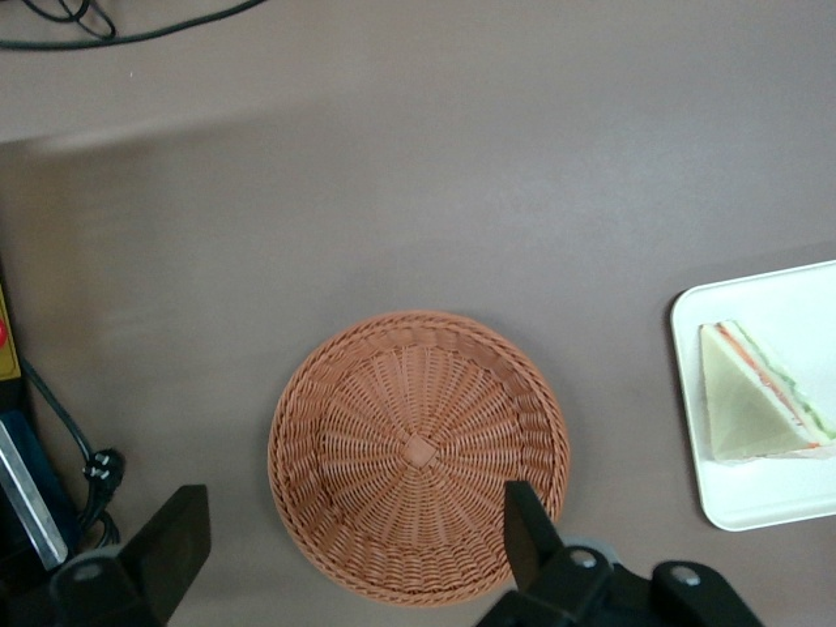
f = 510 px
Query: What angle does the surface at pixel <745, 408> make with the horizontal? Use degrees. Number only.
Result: 75
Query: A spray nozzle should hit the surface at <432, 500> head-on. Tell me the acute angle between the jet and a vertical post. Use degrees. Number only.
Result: 5
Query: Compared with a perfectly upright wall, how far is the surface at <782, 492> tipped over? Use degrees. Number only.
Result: 89
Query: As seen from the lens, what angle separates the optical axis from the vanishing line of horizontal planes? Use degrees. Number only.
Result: 88
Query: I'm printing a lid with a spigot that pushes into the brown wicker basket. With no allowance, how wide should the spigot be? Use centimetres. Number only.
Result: 27
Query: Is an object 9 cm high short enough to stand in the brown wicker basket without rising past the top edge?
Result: No.
